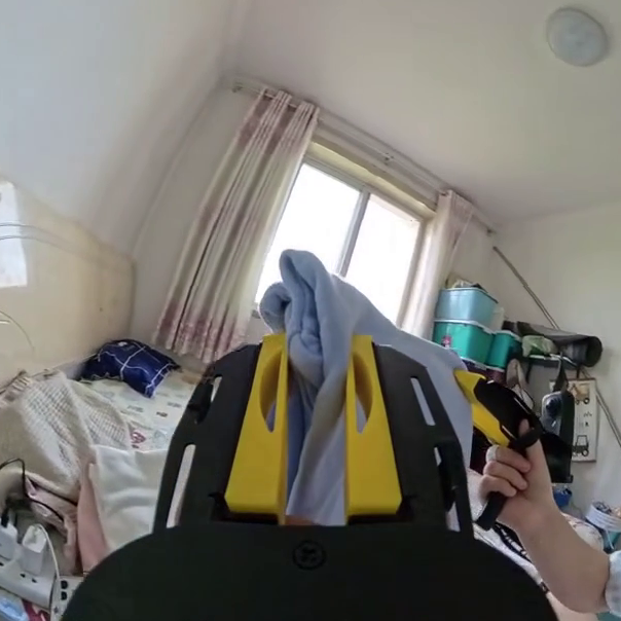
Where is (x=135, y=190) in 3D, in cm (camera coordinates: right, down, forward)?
(-114.7, -79.8, 161.8)

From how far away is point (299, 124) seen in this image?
2.361 meters

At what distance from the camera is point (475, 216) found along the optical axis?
3.053 meters

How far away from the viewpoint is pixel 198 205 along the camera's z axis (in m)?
2.141

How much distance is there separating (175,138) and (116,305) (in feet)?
4.370

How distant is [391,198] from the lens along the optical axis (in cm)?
299.3

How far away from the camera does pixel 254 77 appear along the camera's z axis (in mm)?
2170

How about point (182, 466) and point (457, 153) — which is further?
point (457, 153)

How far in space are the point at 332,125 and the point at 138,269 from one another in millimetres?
2181

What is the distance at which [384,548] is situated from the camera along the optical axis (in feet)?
0.141

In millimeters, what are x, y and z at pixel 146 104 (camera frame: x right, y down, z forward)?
(-927, -1180, 1252)

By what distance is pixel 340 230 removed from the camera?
9.283ft

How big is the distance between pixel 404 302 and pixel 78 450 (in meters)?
2.964

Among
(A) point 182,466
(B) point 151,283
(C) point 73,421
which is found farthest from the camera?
(B) point 151,283

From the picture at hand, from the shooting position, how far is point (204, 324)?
2.124 m

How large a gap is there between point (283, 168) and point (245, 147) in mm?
374

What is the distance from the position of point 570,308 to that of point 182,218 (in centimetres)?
361.9

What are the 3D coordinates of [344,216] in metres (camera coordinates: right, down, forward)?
(0.345, -0.954, 2.844)

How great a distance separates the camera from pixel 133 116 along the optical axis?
3.890 ft

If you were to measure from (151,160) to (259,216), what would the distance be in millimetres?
936

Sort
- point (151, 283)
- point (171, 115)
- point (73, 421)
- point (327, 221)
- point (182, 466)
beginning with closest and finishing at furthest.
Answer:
point (182, 466), point (73, 421), point (171, 115), point (151, 283), point (327, 221)

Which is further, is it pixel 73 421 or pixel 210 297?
pixel 210 297

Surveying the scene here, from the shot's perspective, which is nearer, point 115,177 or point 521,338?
point 115,177
